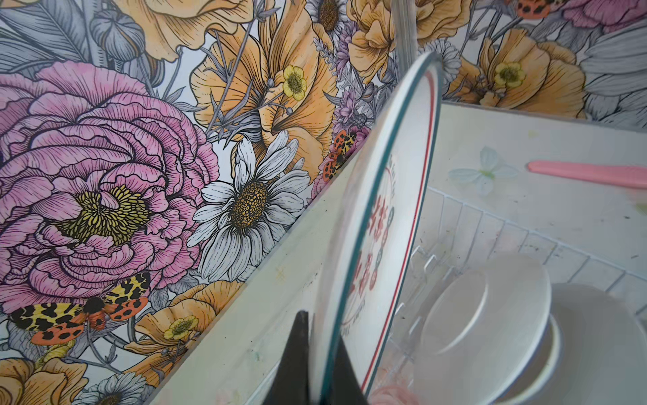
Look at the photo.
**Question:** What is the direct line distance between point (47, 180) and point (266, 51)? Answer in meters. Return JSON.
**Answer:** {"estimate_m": 0.353}

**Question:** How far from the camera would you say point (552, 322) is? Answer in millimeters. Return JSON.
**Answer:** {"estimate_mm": 208}

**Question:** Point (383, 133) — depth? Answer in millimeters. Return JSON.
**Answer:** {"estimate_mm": 66}

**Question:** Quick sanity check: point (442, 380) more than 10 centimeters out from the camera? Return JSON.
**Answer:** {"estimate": true}

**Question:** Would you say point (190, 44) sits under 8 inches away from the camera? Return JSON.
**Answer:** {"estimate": false}

